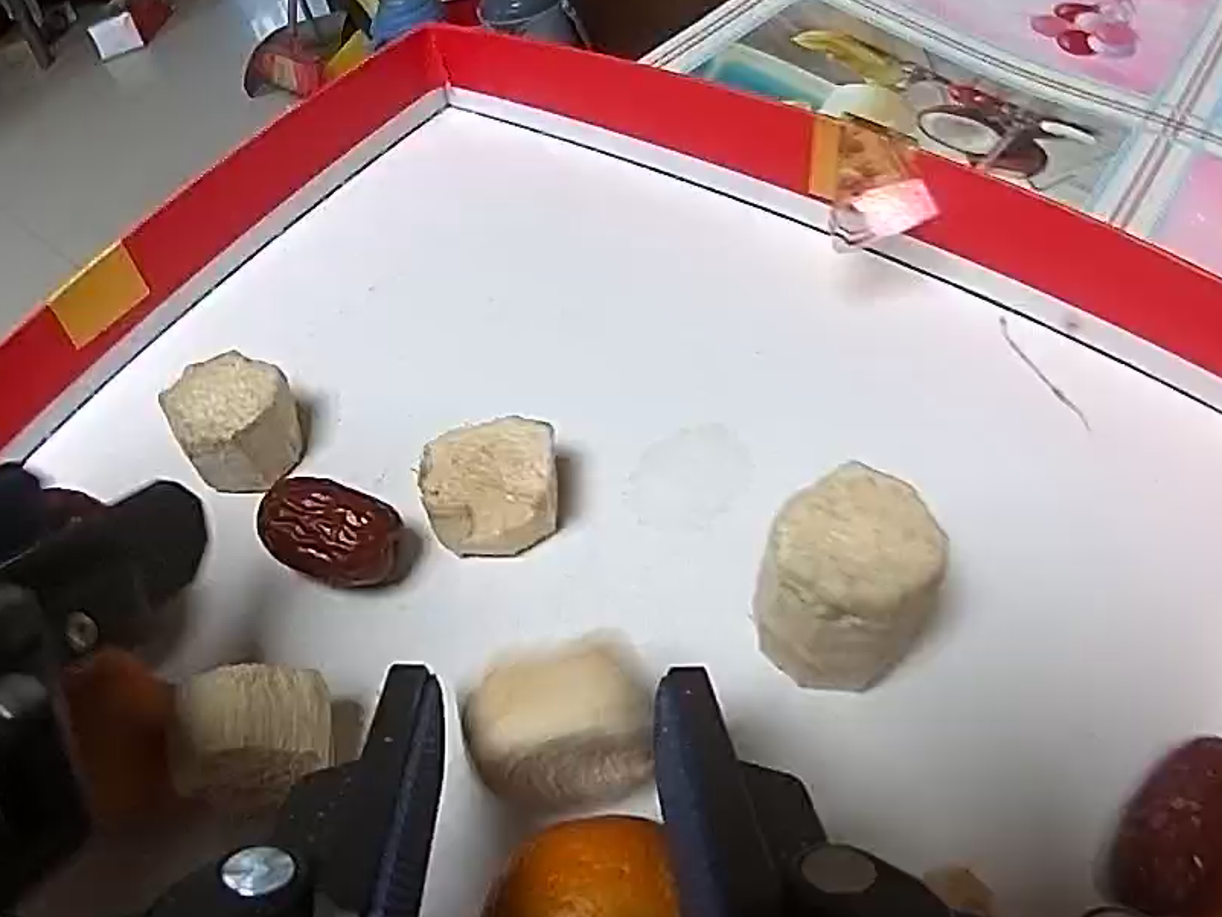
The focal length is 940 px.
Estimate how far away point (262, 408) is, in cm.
17.9
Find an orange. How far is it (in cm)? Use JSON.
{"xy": [578, 914], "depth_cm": 10.0}
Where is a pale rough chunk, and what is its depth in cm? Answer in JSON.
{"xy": [858, 550], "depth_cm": 12.7}
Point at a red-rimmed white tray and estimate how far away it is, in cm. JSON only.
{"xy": [485, 227], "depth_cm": 23.1}
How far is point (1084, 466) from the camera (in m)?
0.158
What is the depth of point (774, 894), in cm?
7.7
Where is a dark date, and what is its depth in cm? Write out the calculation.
Pixel: (325, 529)
Edge pixels: (313, 578), (347, 485)
Span in pixels = √((347 − 313)² + (578 − 485)²) = 99 px
Real span ≈ 1.7 cm
Depth = focal length × real span ÷ span in pixels = 940 × 1.7 ÷ 99 = 16.1 cm
